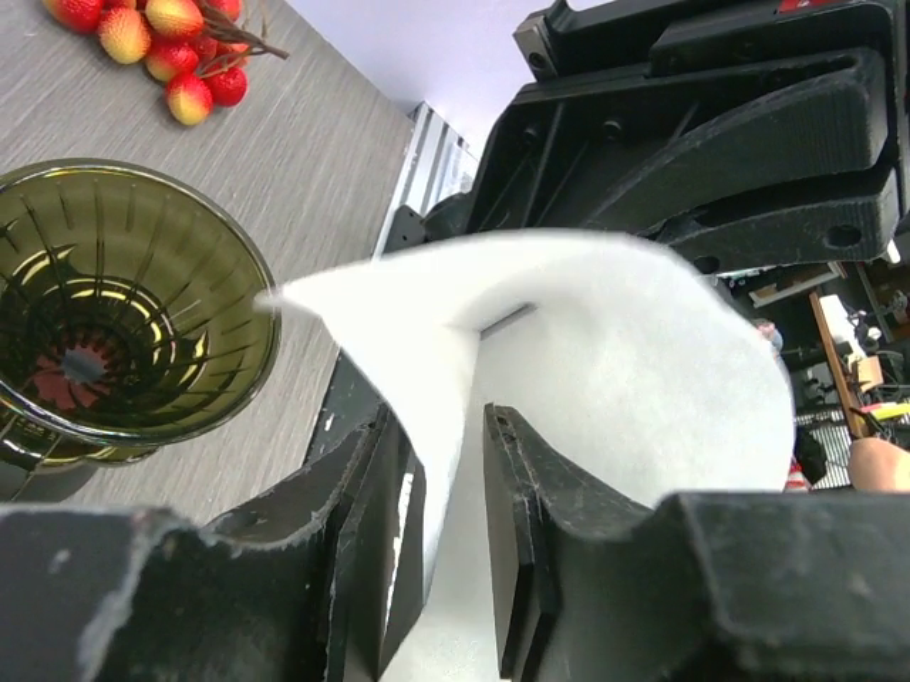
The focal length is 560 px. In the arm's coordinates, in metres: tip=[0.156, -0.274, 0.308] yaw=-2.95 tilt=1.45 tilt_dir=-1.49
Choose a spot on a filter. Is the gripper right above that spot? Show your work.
Filter: at (137, 344)
Where the gripper would land: (117, 557)
Gap right in the image ≈ -0.050 m, after correcting for the viewing angle (in raw pixels, the point is right of the landing spot)
Gap up in the image ≈ 0.067 m
Image right, in the arm's axes = (cos(yaw), sin(yaw)) = (cos(-2.95), sin(-2.95)) = (-0.982, -0.190)
Image up, in the arm's axes = (-sin(yaw), cos(yaw)) = (0.190, -0.982)
Move = gap right * image right + gap up * image up = -0.050 * (-0.982, -0.190) + 0.067 * (0.190, -0.982) = (0.062, -0.056) m
Goal = tip + move = (0.156, -0.274) + (0.062, -0.056) = (0.218, -0.330) m
Distance to move = sqrt(0.062^2 + (-0.056)^2) = 0.084 m
Lined up (within 0.02 m)? 0.084 >= 0.02, so no
